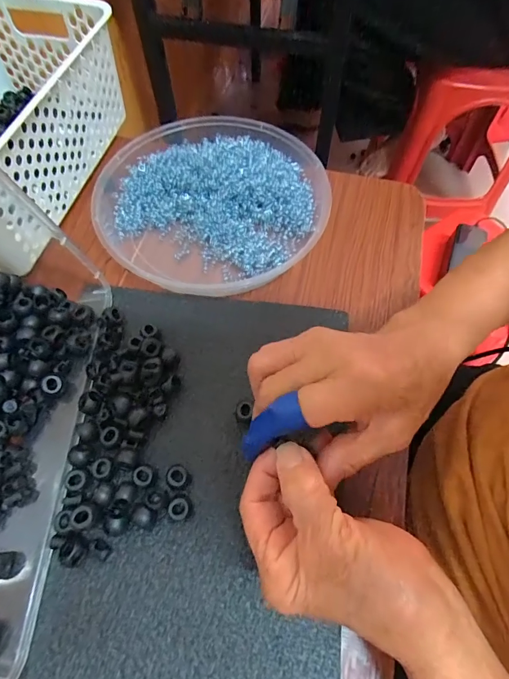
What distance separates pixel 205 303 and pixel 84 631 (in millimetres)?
253

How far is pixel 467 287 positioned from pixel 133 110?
0.84 metres

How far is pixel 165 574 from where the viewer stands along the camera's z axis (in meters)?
0.25

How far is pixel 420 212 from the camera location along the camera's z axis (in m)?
0.41

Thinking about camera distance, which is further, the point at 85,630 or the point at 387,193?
the point at 387,193

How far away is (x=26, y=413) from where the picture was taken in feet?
0.96

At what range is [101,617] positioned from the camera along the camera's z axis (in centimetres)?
23.8

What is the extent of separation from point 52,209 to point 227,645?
0.40 metres

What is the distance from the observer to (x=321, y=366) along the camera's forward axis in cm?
20.6

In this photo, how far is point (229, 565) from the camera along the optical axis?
0.25 m

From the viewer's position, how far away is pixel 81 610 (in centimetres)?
24.0

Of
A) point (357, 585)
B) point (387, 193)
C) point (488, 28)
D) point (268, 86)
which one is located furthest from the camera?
point (268, 86)

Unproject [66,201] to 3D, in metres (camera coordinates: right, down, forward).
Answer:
(-0.200, -0.146, 0.394)

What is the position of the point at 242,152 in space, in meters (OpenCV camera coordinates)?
(-0.013, -0.202, 0.402)

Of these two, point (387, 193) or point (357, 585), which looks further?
point (387, 193)

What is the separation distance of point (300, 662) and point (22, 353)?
0.29m

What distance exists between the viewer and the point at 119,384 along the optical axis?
0.951ft

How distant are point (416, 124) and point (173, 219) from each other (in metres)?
0.76

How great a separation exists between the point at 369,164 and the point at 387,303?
0.81 m

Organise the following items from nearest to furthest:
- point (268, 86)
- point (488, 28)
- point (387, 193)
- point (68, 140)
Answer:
point (68, 140)
point (387, 193)
point (488, 28)
point (268, 86)

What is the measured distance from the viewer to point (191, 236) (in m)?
0.39

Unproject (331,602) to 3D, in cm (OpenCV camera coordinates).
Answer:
(3.6, 12.2, 17.2)

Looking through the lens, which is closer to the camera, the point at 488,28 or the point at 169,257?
the point at 169,257
